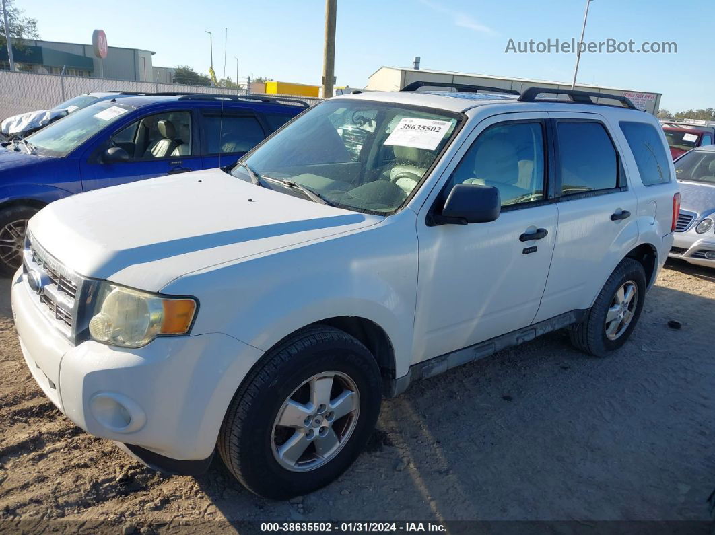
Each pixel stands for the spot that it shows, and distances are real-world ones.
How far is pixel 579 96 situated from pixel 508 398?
2336 millimetres

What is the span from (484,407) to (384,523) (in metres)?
1.33

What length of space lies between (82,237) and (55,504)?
122cm

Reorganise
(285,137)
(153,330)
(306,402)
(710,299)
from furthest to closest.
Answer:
(710,299) > (285,137) > (306,402) > (153,330)

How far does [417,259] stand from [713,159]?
26.3 feet

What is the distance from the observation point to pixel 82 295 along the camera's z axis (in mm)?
2217

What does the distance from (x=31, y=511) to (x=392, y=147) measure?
256cm

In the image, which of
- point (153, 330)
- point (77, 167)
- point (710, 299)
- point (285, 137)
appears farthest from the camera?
point (710, 299)

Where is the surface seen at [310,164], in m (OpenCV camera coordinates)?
(-0.30, -0.64, 3.45)

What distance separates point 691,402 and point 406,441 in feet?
7.46

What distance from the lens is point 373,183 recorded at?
3.09 meters

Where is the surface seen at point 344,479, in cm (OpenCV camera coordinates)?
(-7, 110, 288)

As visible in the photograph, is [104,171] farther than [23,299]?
Yes

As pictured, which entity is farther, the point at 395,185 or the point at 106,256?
the point at 395,185

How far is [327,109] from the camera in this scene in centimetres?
388

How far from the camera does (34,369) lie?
259 cm

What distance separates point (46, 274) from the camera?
2.56 metres

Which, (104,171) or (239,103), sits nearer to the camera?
(104,171)

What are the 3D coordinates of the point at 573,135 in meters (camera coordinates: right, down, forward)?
(1.51, -0.92, 3.87)

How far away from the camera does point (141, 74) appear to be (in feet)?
162

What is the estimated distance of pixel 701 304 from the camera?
621 centimetres

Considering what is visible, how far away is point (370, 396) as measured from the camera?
9.13 feet

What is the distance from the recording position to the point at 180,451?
87.2 inches
